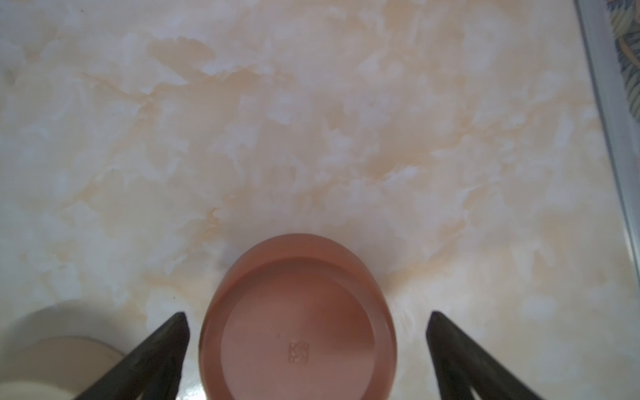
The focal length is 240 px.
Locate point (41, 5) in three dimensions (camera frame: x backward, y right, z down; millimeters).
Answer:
(-93, -118, -77)

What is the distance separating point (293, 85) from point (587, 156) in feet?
0.47

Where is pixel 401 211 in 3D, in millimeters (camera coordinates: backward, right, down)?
(-117, 38, 5)

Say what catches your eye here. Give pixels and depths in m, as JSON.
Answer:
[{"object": "red lid", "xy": [299, 345], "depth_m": 0.100}, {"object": "tabletop", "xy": [306, 117], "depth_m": 0.108}]

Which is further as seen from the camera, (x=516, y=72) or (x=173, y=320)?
(x=516, y=72)

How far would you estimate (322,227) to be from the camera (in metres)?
0.11

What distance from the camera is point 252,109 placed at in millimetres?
106

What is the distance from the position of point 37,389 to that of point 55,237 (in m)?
0.06

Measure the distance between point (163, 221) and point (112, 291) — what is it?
1.55 inches

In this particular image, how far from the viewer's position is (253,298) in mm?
96

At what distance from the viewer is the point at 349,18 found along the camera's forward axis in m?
0.11

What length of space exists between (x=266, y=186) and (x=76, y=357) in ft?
0.35

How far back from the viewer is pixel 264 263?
9.4cm

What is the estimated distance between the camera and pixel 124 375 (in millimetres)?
64

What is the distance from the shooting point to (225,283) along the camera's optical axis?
9.8 centimetres

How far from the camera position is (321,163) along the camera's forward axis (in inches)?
4.38

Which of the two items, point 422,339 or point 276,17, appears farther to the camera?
point 422,339
